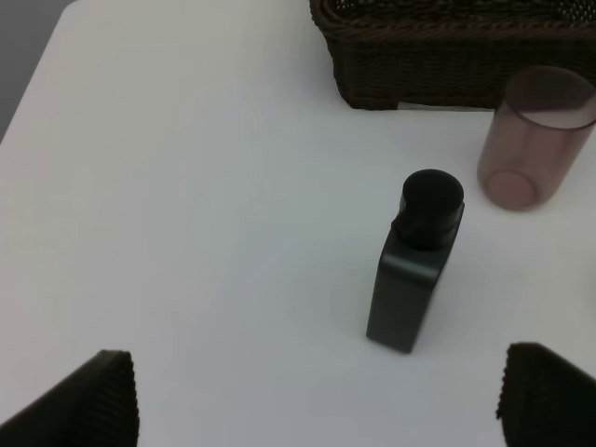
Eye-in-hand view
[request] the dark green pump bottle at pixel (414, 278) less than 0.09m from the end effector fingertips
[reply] no
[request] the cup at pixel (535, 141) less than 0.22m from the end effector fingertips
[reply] no
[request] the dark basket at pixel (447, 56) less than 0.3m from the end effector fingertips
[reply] no
